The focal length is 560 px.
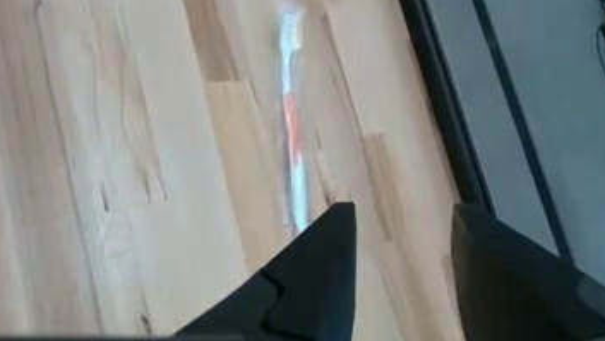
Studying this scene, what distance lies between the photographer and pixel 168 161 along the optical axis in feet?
1.228

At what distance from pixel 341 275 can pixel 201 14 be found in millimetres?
369

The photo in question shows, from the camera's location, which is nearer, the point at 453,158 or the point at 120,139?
the point at 120,139

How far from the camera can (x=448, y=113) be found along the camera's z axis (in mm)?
514

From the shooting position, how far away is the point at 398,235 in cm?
46.2

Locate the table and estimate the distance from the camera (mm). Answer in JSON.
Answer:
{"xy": [28, 113], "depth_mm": 338}

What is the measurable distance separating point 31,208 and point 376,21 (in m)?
0.328

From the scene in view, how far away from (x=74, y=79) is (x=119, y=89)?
0.088 feet

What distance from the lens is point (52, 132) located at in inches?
13.46

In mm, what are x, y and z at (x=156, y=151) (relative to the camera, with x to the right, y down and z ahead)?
(-94, -13, 372)

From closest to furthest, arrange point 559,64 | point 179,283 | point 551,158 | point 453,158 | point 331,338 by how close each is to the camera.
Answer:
point 331,338 < point 179,283 < point 453,158 < point 551,158 < point 559,64

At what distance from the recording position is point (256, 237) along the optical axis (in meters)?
0.395

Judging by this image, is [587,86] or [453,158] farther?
[587,86]

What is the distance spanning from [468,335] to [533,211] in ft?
6.621

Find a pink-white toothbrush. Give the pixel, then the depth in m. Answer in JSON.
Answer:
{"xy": [295, 127], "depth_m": 0.433}

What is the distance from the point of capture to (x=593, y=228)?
211.3 cm

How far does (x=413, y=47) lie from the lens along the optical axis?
1.735ft

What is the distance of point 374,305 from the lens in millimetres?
433

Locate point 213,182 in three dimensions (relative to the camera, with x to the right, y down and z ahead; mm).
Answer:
(-60, 8, 388)
